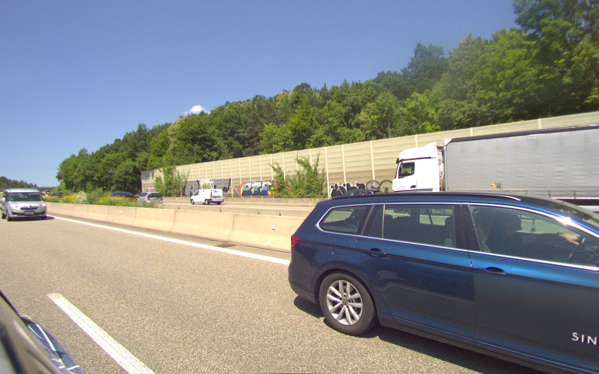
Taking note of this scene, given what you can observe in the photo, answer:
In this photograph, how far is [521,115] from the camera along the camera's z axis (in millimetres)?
26144

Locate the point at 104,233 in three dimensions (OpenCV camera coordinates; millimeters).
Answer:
(-7369, 1787, 12032)

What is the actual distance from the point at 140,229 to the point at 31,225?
7.48 metres

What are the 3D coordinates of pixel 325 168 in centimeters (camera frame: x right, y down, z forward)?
(306, -168, 3141)

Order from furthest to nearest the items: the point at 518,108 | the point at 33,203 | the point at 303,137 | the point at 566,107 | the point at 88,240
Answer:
the point at 303,137 > the point at 518,108 > the point at 566,107 > the point at 33,203 > the point at 88,240

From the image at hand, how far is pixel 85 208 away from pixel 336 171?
20.6m

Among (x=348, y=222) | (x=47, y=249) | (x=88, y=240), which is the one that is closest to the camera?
(x=348, y=222)

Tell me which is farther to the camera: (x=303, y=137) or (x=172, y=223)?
(x=303, y=137)

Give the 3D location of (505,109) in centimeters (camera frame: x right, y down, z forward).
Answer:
(1717, -610, 2540)

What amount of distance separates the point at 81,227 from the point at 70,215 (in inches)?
300

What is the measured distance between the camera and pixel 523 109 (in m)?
25.5

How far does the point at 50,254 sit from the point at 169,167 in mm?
51524

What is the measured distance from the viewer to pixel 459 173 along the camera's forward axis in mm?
15099

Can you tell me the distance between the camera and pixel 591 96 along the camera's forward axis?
19.7 metres

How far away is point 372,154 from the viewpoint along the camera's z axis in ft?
91.8

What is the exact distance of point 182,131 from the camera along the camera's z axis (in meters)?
54.4

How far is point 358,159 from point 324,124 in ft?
55.0

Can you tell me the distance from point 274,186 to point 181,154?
24492mm

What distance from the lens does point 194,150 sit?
54.2m

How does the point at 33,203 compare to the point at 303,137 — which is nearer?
the point at 33,203

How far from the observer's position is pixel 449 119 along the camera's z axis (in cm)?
2897

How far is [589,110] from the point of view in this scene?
22.4 m
